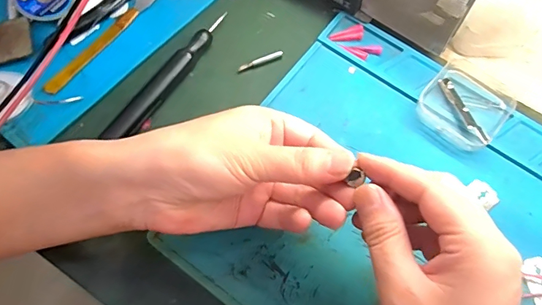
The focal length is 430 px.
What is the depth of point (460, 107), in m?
0.33
